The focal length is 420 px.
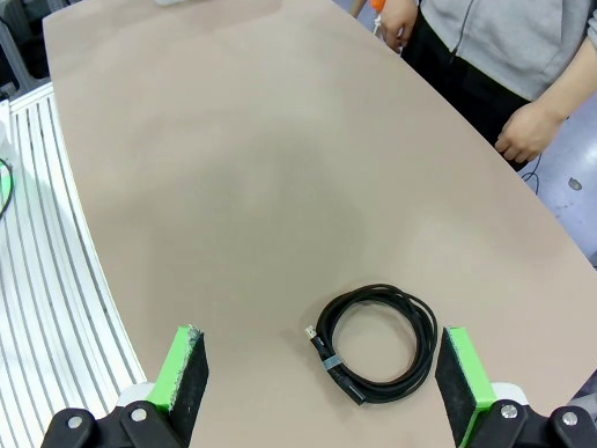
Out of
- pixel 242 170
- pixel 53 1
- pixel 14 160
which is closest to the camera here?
pixel 242 170

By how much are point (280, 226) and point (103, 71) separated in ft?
1.53

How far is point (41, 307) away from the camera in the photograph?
600 millimetres

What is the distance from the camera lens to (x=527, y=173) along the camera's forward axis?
1748 millimetres

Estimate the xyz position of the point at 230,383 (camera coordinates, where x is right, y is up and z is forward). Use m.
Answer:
(-0.074, -0.172, 0.426)

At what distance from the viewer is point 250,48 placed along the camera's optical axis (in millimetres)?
715

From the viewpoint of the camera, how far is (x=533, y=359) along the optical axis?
0.45 meters

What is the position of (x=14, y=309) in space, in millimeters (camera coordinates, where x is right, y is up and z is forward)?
(-492, -142, 594)

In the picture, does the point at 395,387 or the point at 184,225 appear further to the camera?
the point at 184,225

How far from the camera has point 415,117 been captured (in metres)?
0.64

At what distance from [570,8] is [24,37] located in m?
2.31

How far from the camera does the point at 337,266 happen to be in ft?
1.65

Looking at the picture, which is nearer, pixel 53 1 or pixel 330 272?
pixel 330 272

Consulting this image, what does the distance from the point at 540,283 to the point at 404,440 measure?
28.7 cm

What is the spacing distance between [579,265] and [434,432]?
0.34 m

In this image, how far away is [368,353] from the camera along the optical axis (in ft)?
1.48

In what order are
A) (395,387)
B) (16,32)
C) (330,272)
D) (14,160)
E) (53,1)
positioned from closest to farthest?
(395,387) < (330,272) < (14,160) < (53,1) < (16,32)

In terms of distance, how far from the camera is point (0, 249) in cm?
64.9

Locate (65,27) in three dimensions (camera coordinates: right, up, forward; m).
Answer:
(-0.523, 0.447, 0.762)

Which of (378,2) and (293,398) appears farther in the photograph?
(378,2)

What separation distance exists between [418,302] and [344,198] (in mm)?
169

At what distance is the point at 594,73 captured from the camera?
52.4 cm

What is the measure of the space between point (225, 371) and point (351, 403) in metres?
0.14
